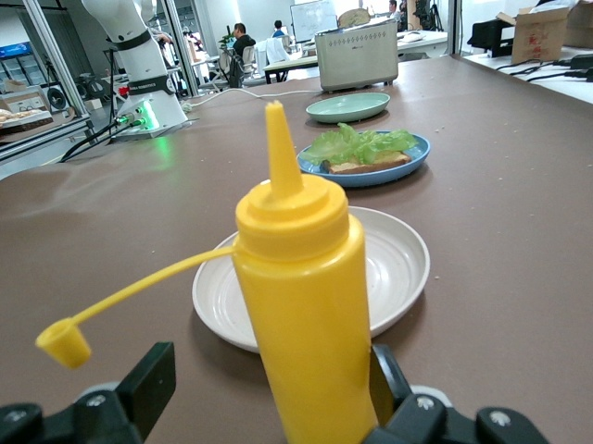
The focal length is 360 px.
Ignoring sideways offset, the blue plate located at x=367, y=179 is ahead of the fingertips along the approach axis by 30.6 cm.
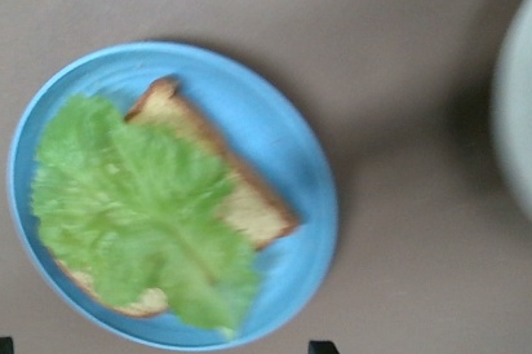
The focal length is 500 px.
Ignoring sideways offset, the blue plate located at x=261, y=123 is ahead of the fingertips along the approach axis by 10.7 cm.
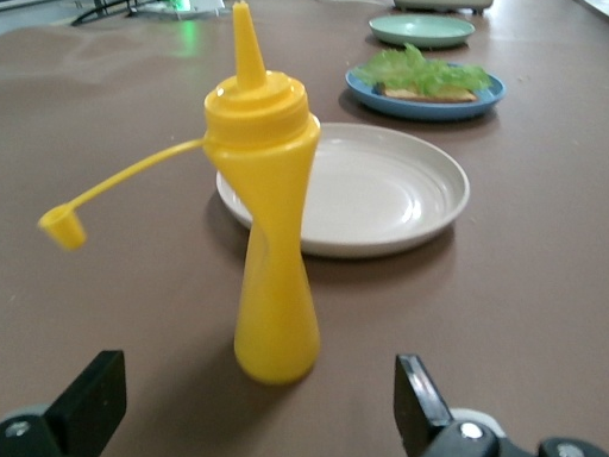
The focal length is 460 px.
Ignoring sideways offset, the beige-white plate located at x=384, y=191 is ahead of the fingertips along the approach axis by 22.3 cm.
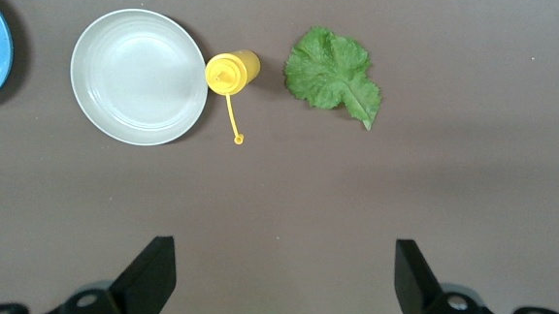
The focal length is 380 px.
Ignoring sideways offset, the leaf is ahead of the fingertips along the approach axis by 39.7 cm.
